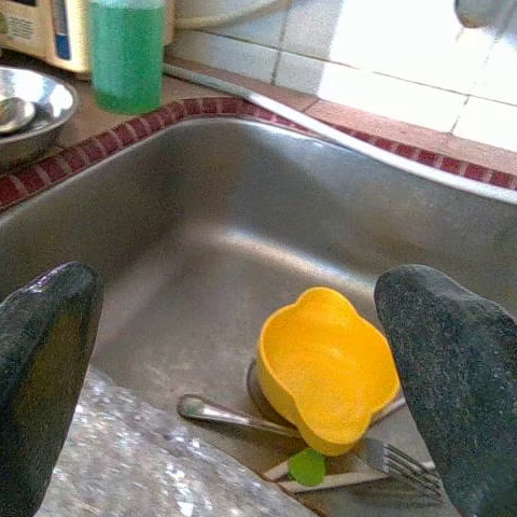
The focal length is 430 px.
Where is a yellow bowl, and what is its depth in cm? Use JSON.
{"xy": [326, 365], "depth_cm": 34.3}
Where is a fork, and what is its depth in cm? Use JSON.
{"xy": [374, 463], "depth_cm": 30.5}
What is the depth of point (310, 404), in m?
0.305
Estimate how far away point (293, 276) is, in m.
0.447
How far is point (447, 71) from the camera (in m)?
0.390
